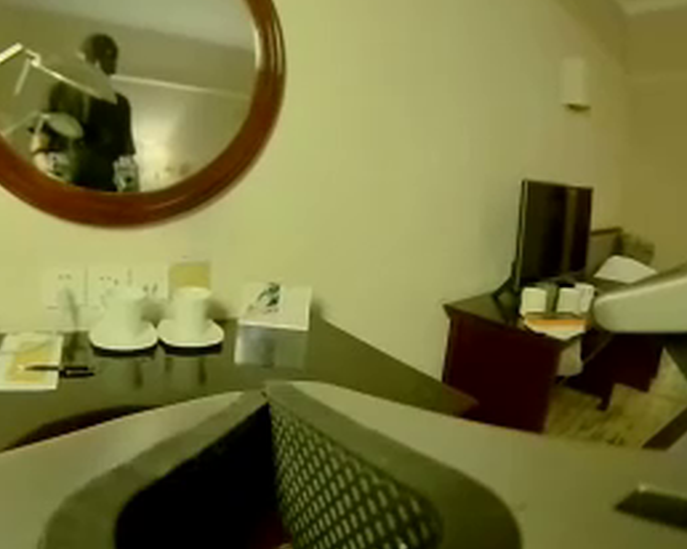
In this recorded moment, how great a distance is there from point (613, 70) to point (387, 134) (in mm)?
2658

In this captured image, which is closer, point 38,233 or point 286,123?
point 38,233

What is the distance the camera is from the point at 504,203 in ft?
5.754

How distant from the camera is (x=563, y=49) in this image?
201.0cm

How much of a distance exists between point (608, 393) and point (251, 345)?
221.6 centimetres

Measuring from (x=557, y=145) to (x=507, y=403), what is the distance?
142.5cm

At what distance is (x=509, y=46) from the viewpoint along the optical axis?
5.320 ft

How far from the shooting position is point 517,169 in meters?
1.790

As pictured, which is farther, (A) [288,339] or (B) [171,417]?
(A) [288,339]

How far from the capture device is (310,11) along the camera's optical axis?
3.146 feet

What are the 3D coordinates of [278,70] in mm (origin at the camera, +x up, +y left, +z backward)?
(520, 157, -928)

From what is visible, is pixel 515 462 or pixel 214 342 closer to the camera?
pixel 515 462

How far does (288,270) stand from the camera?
1099 millimetres

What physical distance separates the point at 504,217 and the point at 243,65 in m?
1.340

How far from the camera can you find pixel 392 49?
1175 millimetres

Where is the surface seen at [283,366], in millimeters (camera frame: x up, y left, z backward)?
(-187, 117, -814)

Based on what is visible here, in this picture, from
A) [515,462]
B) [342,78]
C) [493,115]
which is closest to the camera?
[515,462]

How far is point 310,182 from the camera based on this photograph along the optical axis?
1.080 m

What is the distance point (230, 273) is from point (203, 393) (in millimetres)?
386

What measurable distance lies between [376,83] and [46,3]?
940mm

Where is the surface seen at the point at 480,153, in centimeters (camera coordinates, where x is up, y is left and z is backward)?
(47.1, -56.7, -157.1)

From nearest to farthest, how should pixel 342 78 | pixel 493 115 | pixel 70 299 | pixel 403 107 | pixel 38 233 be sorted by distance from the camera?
pixel 38 233, pixel 70 299, pixel 342 78, pixel 403 107, pixel 493 115

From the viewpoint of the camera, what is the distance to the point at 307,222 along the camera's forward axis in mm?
1102
